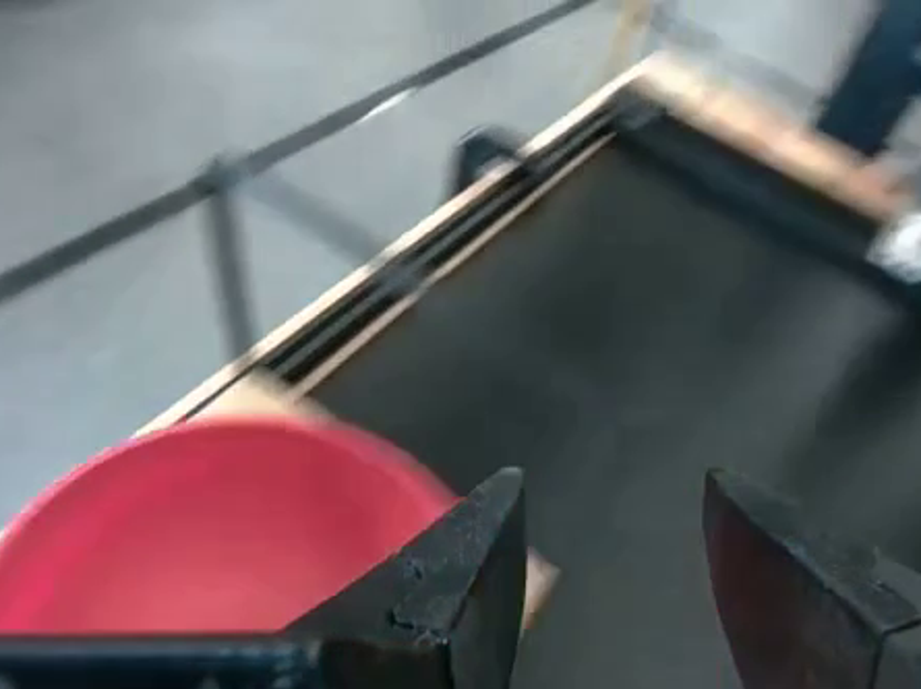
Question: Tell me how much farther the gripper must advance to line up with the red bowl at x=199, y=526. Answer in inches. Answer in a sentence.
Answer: Looking down the gripper's axis, the fingertips are behind the red bowl at x=199, y=526 by 5.3in.

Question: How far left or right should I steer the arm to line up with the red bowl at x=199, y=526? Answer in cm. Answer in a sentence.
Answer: Compared with the fingertips, the red bowl at x=199, y=526 sits off to the side by 15.4cm left.

